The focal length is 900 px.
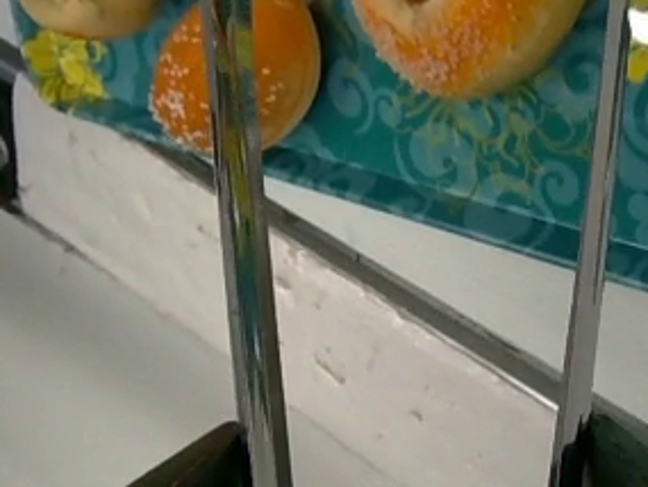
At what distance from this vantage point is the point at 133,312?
515 mm

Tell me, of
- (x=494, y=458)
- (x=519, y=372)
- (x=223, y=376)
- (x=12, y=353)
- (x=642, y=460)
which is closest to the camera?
(x=642, y=460)

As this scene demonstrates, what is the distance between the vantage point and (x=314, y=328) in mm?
402

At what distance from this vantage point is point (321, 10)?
33.4 centimetres

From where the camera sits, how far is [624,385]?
300mm

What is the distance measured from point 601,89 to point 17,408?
533mm

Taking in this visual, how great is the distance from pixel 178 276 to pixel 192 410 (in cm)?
9.0

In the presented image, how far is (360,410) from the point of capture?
0.399 metres

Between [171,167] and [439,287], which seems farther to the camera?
[171,167]

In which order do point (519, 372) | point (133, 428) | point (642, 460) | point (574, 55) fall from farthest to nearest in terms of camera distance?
point (133, 428), point (519, 372), point (574, 55), point (642, 460)

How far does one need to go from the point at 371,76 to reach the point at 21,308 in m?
0.363

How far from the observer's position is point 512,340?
32.8 cm

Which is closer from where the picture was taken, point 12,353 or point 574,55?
point 574,55

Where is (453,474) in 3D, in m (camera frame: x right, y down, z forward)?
(0.055, 0.098, 0.372)

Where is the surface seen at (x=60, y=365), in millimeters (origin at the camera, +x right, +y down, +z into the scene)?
(-167, 79, 600)

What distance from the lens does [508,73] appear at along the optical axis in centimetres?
26.0

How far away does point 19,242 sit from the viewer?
57.4cm

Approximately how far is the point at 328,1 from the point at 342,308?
0.413ft

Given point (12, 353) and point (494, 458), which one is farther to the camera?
point (12, 353)

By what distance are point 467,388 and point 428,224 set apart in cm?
7.4

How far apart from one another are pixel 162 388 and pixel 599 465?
424 millimetres

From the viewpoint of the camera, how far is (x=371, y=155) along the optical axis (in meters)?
0.343

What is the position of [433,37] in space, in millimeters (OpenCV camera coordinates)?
(32, -59, 261)
